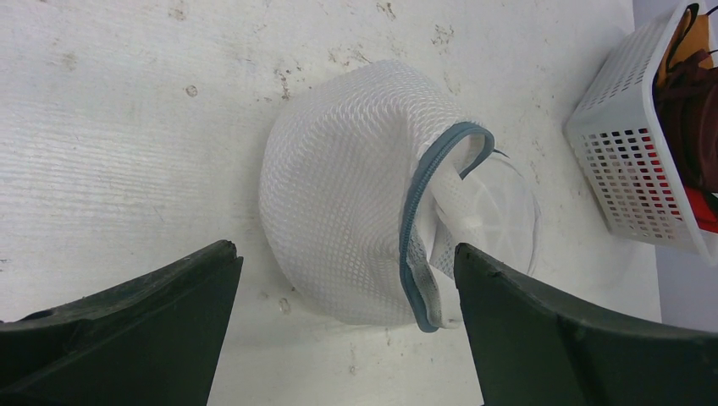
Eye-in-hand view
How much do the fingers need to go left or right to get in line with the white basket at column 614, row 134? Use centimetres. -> The lateral shift required before the jaws line up with the white basket at column 614, row 134 is 30 cm right.
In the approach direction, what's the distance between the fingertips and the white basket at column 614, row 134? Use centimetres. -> Looking down the gripper's axis, the fingertips are behind the white basket at column 614, row 134 by 25 cm.
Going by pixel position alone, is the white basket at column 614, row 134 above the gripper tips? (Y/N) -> Y.
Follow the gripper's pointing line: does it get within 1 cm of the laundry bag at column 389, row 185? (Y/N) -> N
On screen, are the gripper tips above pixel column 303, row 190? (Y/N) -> N.
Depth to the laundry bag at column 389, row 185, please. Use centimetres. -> Relative to the camera, the laundry bag at column 389, row 185 sits at a depth of 16 cm.
